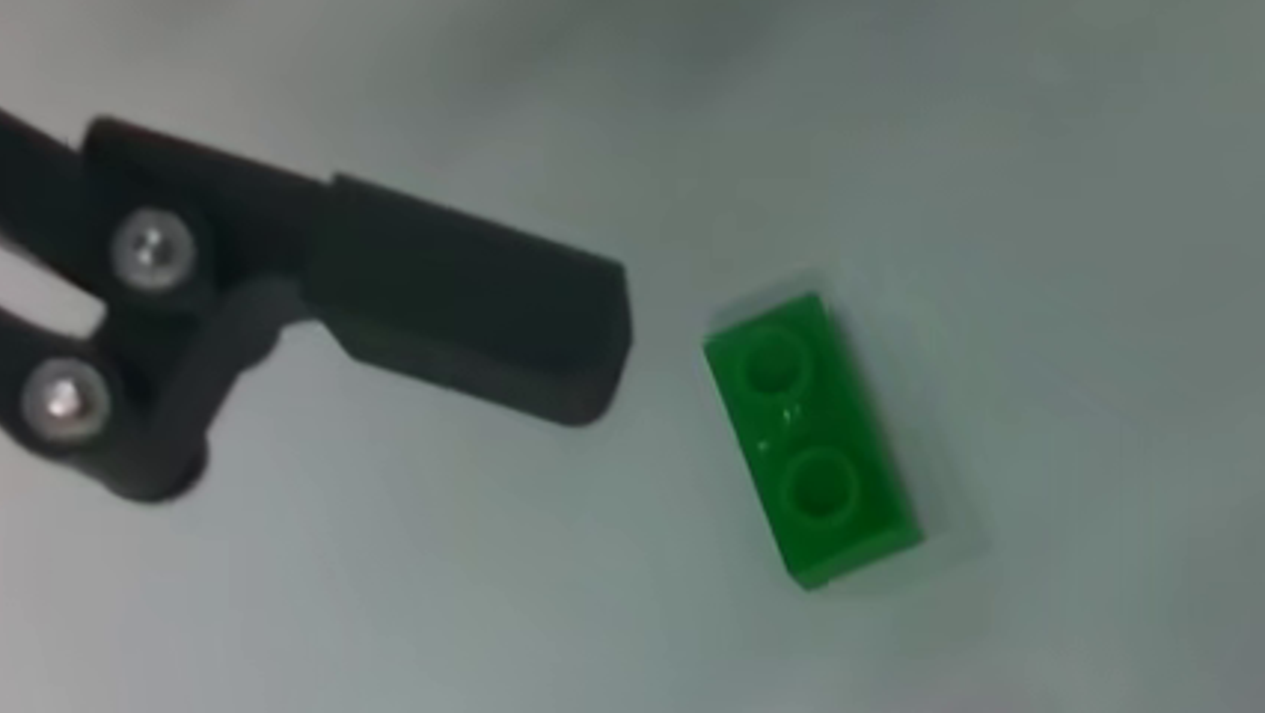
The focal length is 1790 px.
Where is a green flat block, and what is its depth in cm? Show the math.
Pixel: (809, 438)
Endpoints: (761, 310), (861, 565)
Size in the image = √((861 - 761)² + (565 - 310)²) = 274 px
Actual size ≈ 3.3 cm
Distance from the camera = focal length × actual size / size in the image = 1790 × 3.3 / 274 = 21.6 cm
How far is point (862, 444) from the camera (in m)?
0.21
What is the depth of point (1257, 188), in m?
0.21
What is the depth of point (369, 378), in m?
0.23
